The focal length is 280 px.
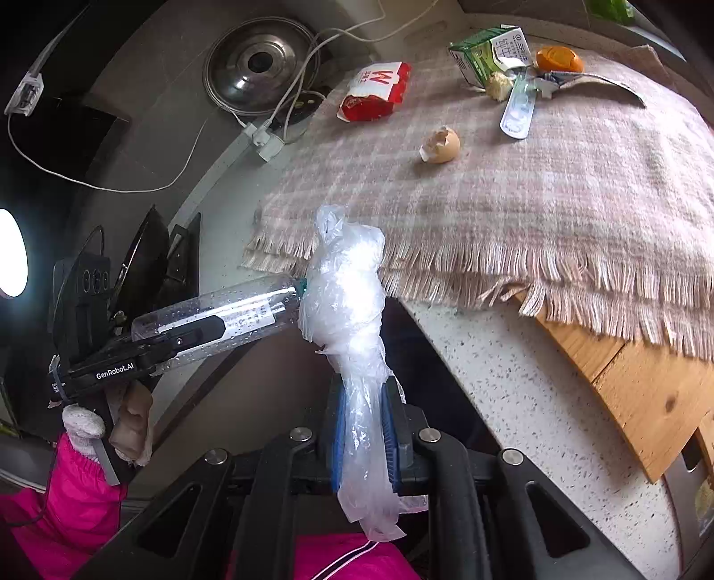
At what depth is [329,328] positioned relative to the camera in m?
0.120

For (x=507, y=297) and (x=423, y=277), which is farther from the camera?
(x=423, y=277)

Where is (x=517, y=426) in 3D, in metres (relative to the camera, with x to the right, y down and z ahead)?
(0.102, 0.075, 0.144)

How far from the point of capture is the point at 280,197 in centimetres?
37.2

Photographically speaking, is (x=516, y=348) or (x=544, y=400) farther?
(x=516, y=348)

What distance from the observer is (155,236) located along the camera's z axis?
445mm

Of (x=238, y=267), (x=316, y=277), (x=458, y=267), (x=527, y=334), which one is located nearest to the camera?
(x=316, y=277)

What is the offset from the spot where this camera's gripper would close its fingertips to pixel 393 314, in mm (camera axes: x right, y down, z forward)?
(27, -32, 97)

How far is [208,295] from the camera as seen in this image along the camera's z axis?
0.206 m

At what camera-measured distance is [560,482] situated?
113 mm

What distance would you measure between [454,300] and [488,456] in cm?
14.0

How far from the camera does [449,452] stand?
0.068m

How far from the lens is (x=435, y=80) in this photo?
0.992ft

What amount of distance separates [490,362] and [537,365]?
3.4 centimetres

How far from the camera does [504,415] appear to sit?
15.2cm

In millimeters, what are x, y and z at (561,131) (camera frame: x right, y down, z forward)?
(189, -166, 164)

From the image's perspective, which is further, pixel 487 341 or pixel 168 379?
pixel 168 379

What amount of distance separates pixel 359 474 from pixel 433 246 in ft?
0.566

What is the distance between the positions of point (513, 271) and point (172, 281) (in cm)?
60.9

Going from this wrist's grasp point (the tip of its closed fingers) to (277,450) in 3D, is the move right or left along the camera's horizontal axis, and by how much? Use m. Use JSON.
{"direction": "left", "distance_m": 0.024}

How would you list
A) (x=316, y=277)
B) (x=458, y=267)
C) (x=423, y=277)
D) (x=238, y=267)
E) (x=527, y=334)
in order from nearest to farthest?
(x=316, y=277), (x=527, y=334), (x=458, y=267), (x=423, y=277), (x=238, y=267)

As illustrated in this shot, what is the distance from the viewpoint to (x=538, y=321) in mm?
147

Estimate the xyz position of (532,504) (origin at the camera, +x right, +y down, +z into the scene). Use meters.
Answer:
(0.045, 0.051, 0.047)

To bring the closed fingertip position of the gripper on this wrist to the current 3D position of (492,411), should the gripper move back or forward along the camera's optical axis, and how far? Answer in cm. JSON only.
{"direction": "forward", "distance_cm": 2.8}

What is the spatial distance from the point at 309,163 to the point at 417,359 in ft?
1.083

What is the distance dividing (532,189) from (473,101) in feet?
0.615

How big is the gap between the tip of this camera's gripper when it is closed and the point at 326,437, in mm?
54
